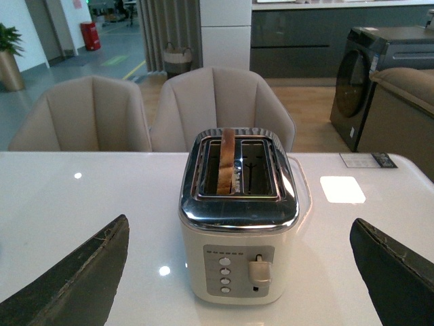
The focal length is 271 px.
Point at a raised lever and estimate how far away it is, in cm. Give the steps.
Position in the image: (259, 269)
Endpoints: (249, 270), (270, 270)
Size in the image = 270 - 249 = 21 px
Actual size ≈ 2.5 cm
Depth = focal length * actual size / size in the image = 271 * 2.5 / 21 = 32.3 cm
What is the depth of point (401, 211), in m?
0.584
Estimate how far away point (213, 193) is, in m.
0.384
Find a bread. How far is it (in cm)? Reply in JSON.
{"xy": [227, 162], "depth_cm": 36.5}
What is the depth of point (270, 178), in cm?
37.7
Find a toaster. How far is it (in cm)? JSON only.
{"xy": [237, 231], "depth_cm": 30.4}
